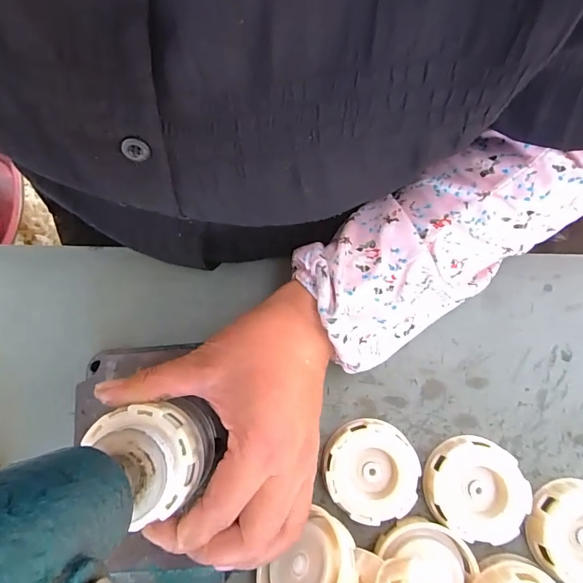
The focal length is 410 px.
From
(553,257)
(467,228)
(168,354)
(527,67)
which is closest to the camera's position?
(527,67)

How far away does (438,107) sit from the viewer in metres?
0.169

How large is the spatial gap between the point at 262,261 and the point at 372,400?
0.129 metres

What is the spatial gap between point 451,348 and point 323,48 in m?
0.222

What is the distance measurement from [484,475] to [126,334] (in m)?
0.274

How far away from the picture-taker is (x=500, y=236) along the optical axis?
24.3 cm

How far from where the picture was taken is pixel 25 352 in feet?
1.020

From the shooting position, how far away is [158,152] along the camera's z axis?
18.8cm

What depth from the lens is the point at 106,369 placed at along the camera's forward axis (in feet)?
0.898

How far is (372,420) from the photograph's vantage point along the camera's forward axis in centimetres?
28.5

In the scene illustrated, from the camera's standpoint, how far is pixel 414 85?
0.531 feet

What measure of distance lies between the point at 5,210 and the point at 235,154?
2.400 feet

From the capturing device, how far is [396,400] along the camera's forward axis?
0.293 m

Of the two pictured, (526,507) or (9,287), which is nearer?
(526,507)

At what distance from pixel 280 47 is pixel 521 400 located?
0.274 meters

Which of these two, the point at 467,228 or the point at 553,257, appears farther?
the point at 553,257

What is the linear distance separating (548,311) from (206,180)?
26.2 centimetres

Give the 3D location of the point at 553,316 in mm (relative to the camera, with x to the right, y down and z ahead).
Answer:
(193, 18, 304)

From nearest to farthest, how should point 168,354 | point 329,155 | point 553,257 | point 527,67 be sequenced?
1. point 527,67
2. point 329,155
3. point 168,354
4. point 553,257

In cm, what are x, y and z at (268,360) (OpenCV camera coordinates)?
(-1.3, 3.7, 22.2)

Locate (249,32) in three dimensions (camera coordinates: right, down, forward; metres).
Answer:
(-0.016, -0.096, 0.154)

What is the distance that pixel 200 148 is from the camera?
0.620 feet

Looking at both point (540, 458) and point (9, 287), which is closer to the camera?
point (540, 458)
